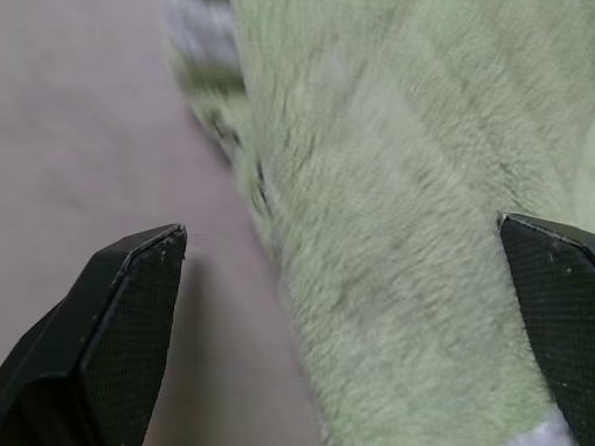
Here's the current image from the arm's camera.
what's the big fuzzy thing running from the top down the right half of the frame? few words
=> a light green towel
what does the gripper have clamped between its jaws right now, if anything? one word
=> Nothing
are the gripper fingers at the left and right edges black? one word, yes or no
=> Yes
Which of pixel 94,147 and pixel 517,409 is at the front, depth-wise? Return JSON.
=> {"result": "pixel 517,409"}
What's the camera depth reading for the towel at 400,220? (in cm) Return JSON.
=> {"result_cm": 9.3}
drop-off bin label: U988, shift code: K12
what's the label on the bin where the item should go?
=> The item should go in the bin labelled U988.
